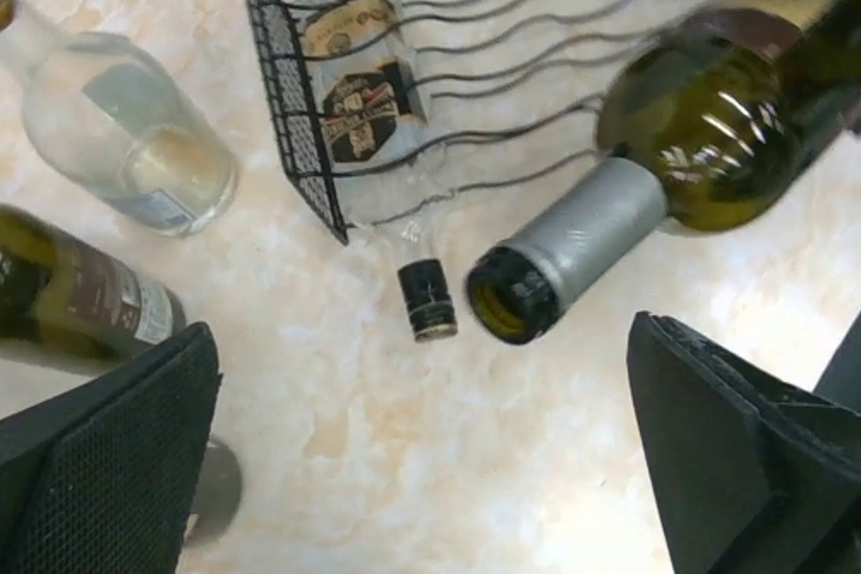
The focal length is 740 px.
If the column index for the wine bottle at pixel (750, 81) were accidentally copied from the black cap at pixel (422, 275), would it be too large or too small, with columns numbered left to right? too small
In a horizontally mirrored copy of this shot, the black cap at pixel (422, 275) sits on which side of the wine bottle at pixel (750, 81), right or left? right
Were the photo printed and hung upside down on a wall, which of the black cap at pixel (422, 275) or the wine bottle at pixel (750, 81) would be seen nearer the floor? the wine bottle
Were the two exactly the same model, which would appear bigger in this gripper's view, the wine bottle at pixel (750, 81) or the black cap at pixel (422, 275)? the wine bottle
